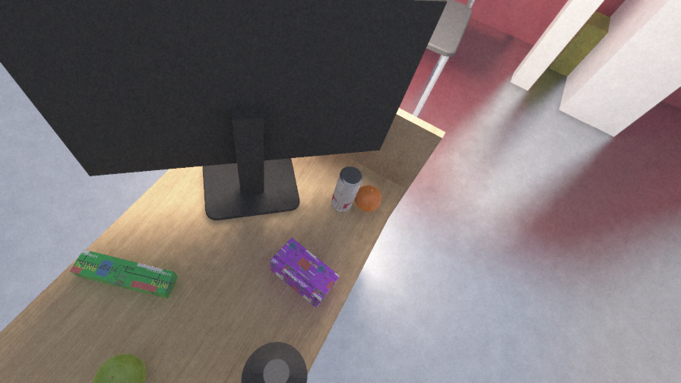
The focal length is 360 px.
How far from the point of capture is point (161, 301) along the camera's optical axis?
0.717 metres

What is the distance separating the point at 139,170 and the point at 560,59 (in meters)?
2.612

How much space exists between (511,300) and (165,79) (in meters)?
1.534

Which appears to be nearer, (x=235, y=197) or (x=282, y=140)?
(x=282, y=140)

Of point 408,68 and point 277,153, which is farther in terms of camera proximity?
point 277,153

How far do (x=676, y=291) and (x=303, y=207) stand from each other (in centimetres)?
192.9

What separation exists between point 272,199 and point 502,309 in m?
1.155

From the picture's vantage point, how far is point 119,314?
27.22 inches

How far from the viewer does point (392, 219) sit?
162.0 centimetres

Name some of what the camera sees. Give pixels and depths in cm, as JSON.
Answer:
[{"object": "can", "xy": [346, 188], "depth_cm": 79.1}, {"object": "monitor", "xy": [213, 74], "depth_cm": 56.4}, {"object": "box", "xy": [124, 273], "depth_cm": 69.7}]

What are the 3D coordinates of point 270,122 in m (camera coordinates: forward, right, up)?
(0.694, -0.135, 0.134)

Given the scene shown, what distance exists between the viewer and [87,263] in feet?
2.279

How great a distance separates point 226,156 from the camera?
2.470 feet

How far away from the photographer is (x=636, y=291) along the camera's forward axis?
1.661 metres

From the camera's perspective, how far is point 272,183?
886 mm

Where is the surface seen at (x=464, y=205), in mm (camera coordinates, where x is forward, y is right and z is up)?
(1731, 603, -68)

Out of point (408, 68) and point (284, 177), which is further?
point (284, 177)

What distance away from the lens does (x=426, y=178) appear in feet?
5.810
